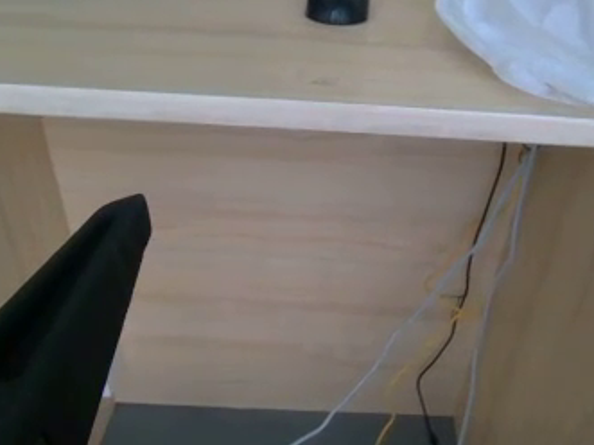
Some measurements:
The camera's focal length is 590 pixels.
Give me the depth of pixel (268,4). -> around 512 millimetres
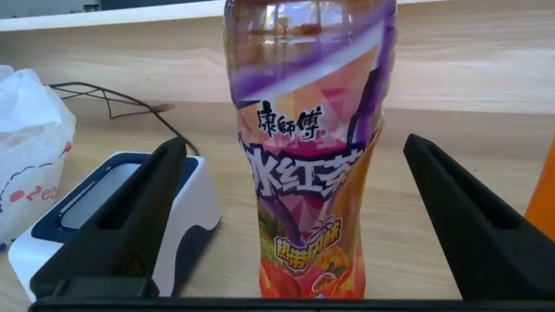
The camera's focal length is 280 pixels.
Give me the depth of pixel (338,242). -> around 129 millimetres
